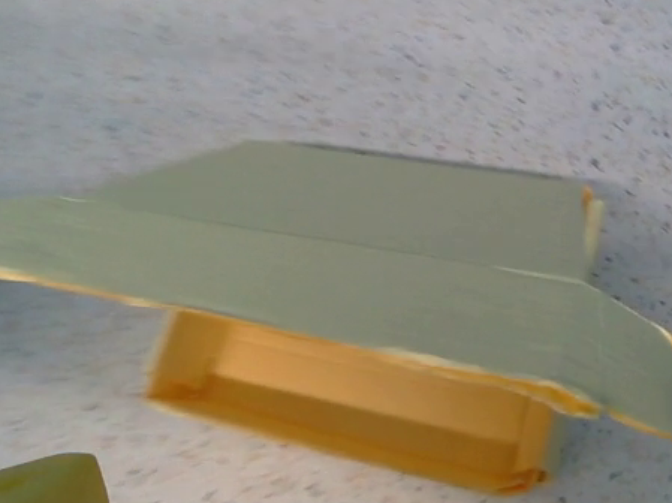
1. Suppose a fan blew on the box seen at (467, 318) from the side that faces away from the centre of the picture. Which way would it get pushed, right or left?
left
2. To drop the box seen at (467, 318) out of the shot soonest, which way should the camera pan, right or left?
left
